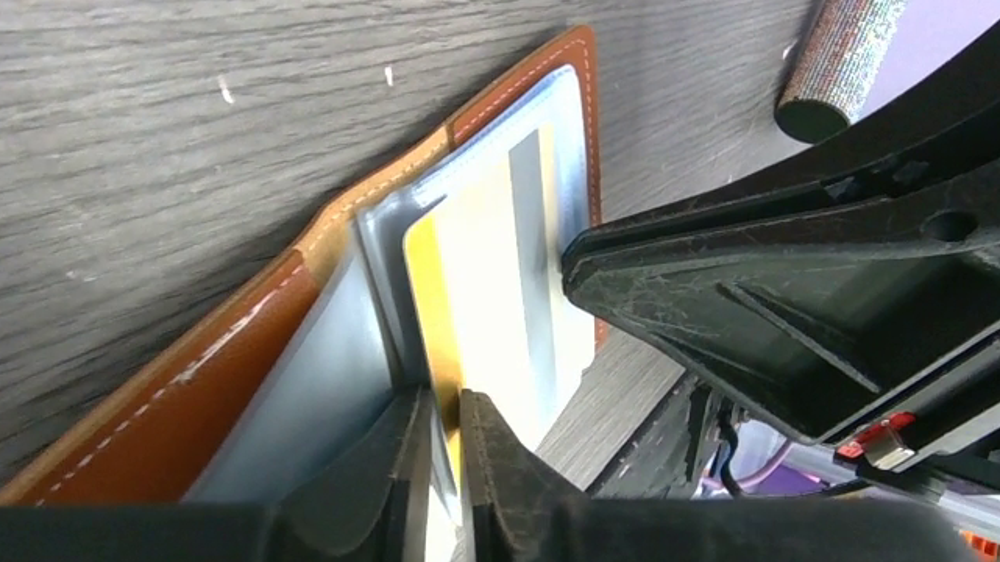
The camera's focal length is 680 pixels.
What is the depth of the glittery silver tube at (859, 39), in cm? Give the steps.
True size ~ 3.7 cm
Edge pixels: (817, 22), (885, 51)
Size in the image = sqrt((885 - 817)**2 + (51 - 22)**2) = 74 px
Depth = focal length * true size / size in the image = 680 * 3.7 / 74 = 34.0 cm
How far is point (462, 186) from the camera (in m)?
0.133
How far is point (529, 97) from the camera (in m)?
0.147
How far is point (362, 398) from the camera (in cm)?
12.7
